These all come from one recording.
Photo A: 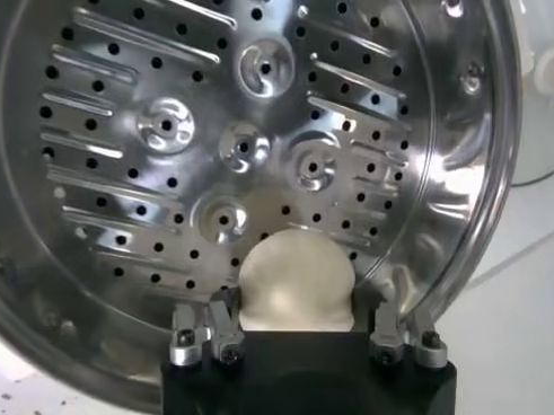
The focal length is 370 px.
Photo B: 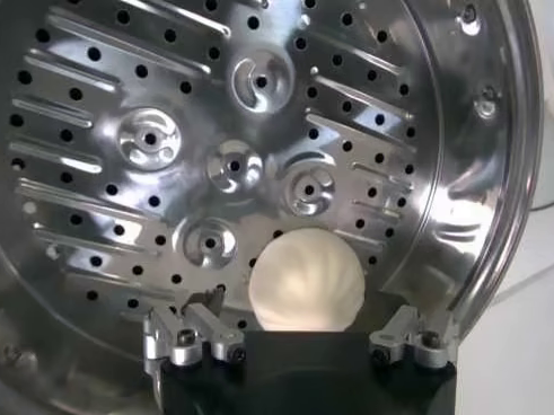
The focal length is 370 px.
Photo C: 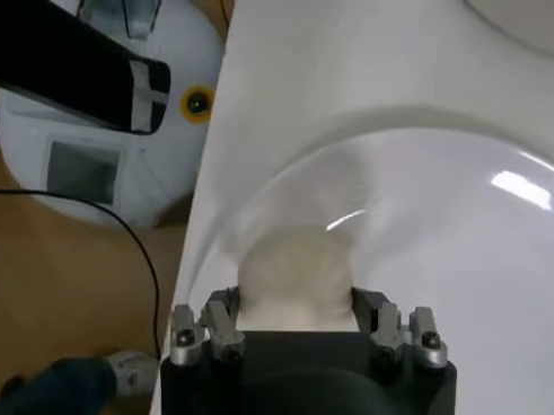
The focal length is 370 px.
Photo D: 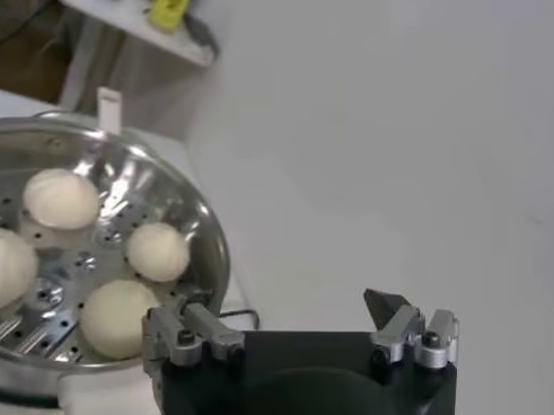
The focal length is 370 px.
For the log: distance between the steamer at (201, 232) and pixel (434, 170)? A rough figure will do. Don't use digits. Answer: Three hundred five millimetres.
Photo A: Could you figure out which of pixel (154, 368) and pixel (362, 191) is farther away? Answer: Pixel (362, 191).
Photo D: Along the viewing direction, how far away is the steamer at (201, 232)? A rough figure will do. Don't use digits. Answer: Four hundred sixty-seven millimetres.
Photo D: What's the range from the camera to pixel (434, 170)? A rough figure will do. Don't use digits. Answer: Four hundred sixty-five millimetres.
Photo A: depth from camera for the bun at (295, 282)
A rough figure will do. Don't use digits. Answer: Two hundred thirty-one millimetres.
